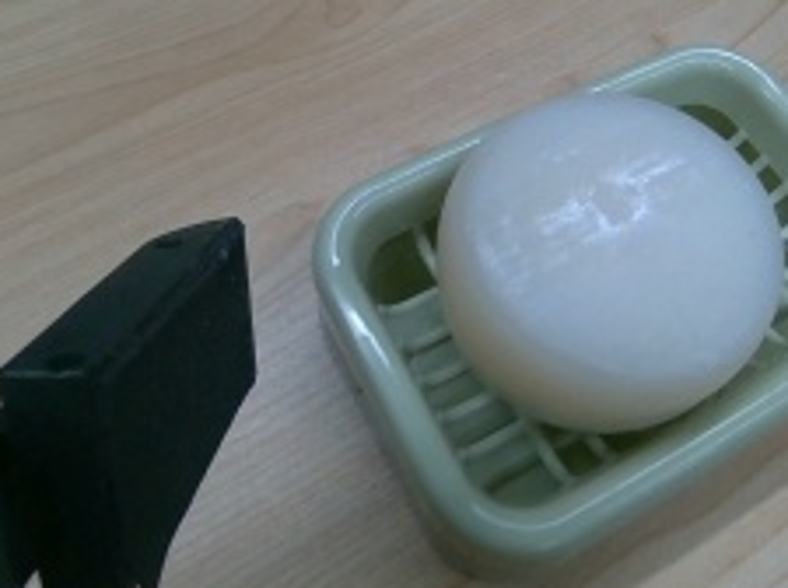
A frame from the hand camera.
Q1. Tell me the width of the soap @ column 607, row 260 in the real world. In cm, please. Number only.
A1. 6.4

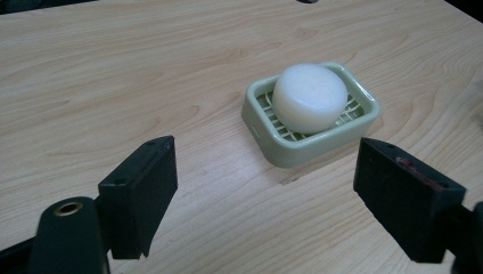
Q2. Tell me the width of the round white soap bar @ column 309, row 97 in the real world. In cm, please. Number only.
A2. 6.4

